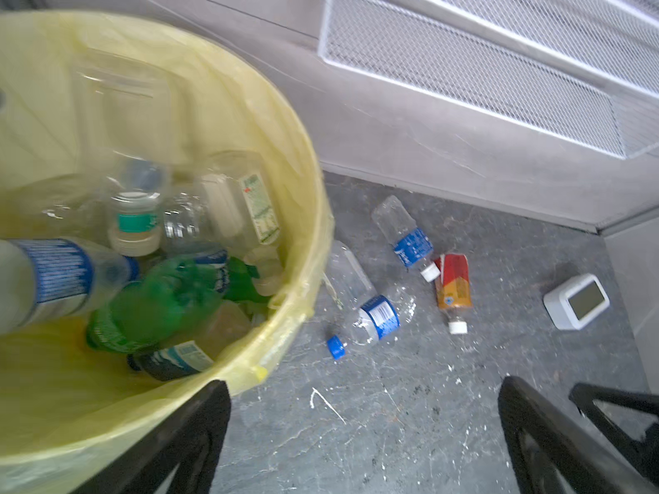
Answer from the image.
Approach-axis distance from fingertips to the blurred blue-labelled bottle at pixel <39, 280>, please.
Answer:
91 millimeters
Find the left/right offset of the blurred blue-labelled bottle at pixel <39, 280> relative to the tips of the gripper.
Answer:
left by 209 millimeters
